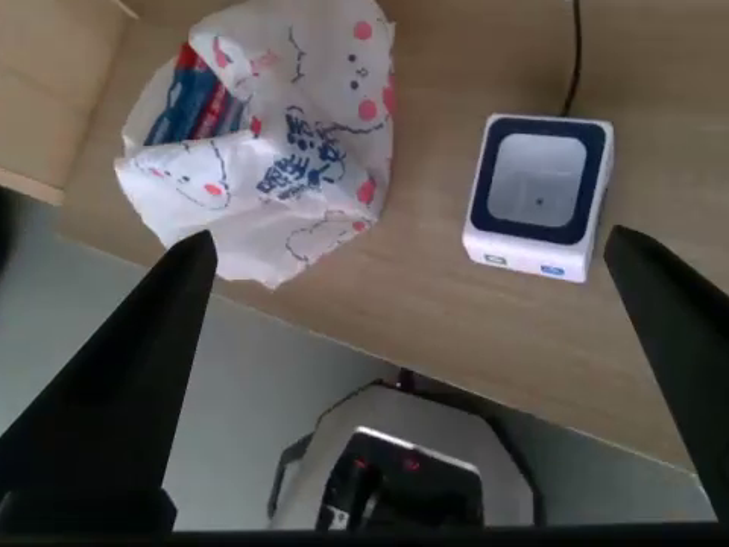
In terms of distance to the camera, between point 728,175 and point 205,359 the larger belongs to point 205,359.
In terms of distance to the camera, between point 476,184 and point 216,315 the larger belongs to point 216,315.
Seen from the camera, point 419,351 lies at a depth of 43.7 cm.
